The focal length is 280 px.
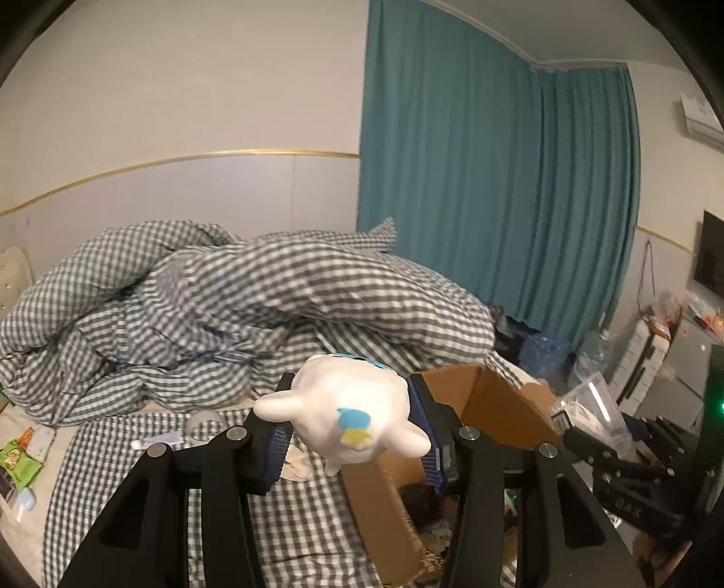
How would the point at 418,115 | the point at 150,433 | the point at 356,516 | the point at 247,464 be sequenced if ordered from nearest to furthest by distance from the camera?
the point at 247,464 < the point at 356,516 < the point at 150,433 < the point at 418,115

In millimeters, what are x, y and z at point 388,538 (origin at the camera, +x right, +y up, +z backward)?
(42, -263, -239)

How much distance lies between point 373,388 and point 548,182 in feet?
8.642

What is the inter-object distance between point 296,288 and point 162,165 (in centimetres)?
120.8

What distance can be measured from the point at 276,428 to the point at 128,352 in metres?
0.629

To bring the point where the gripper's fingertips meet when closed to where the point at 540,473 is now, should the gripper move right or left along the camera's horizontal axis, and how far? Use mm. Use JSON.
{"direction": "right", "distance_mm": 52}

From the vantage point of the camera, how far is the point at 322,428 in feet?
0.266

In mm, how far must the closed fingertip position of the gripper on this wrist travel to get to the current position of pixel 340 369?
43

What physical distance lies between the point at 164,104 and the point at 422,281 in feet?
4.859

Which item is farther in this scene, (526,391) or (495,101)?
(495,101)

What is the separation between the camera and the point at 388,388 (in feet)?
0.285

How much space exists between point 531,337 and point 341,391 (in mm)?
2254

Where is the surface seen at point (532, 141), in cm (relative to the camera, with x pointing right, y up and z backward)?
(151.1, 140.8, -166.7)

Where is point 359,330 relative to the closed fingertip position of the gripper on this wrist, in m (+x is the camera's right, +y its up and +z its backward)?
(0.013, -0.005, -0.388)

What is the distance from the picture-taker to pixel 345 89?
115.2 cm

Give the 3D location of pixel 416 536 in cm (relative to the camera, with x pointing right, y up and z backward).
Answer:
(6.4, -22.8, -20.7)

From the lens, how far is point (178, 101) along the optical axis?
88.9cm

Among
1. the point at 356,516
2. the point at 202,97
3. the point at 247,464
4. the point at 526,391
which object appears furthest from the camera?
the point at 202,97

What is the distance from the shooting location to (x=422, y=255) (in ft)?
5.828

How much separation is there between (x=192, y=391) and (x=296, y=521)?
0.359 metres

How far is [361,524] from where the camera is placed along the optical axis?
310mm

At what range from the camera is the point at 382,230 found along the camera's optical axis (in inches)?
43.32

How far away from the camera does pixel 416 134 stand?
4.644ft

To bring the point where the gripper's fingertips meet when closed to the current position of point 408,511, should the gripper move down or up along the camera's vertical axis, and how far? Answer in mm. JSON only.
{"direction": "down", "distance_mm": 280}

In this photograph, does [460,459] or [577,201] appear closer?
[460,459]

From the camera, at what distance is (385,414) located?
82mm

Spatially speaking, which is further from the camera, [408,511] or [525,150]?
[525,150]
